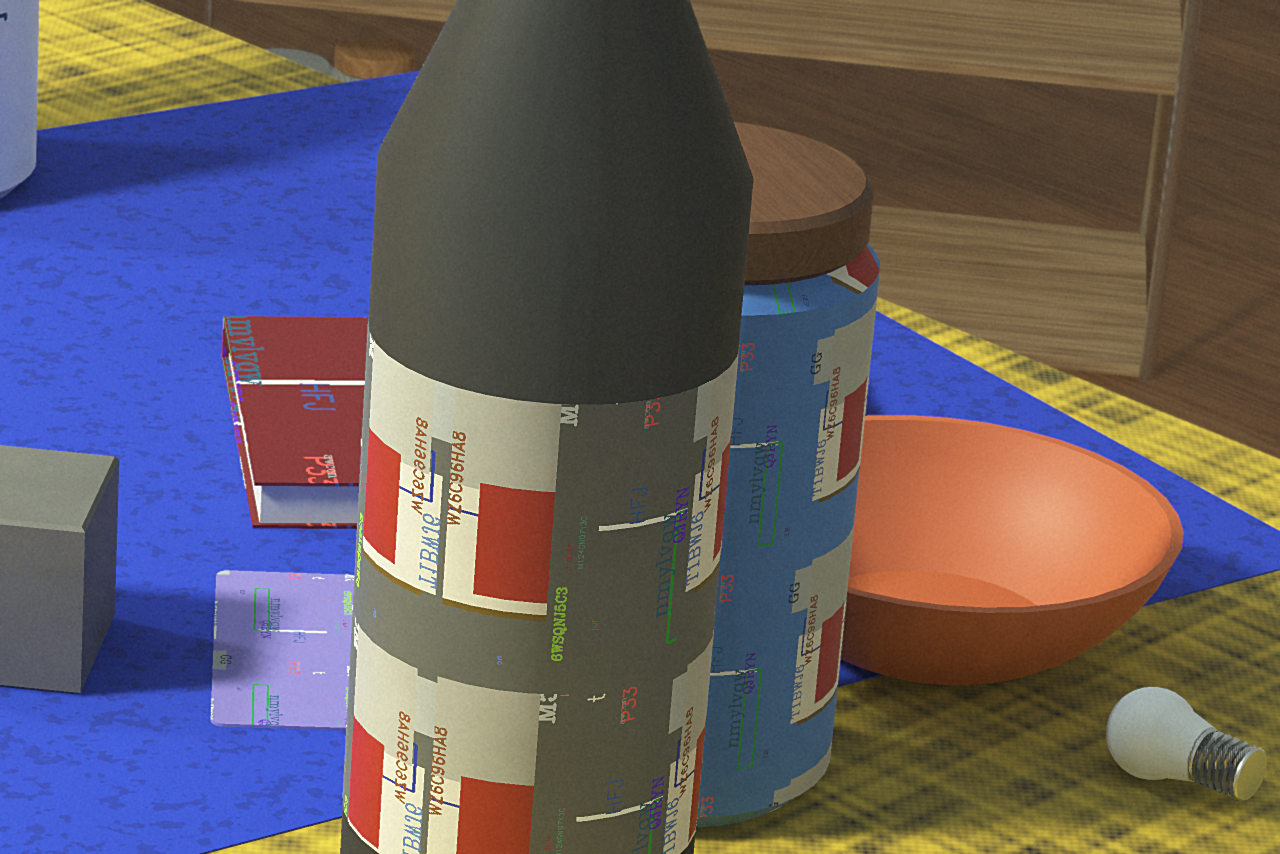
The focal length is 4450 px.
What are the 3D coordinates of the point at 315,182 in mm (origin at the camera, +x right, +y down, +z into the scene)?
(-103, -78, 1413)

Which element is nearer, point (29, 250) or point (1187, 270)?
point (29, 250)

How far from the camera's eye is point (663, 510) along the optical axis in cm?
89.5

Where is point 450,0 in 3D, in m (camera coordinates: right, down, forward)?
(-0.130, -0.293, 3.063)

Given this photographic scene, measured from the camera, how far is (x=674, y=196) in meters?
0.870

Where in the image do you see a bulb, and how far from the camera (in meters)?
[1180, 745], 1.061 meters

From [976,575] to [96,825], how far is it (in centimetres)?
26.5

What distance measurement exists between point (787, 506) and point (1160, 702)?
4.78 inches

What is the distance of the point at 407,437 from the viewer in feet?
2.930

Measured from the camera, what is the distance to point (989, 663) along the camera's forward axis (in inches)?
42.81

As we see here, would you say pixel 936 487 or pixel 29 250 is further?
pixel 29 250

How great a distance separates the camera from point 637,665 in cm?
90.7

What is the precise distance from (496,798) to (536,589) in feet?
0.158

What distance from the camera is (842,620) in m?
1.040

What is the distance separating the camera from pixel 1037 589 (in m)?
1.156

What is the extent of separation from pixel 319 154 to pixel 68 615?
397 mm

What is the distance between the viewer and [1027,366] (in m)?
1.316

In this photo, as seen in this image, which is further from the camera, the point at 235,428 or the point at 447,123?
the point at 235,428
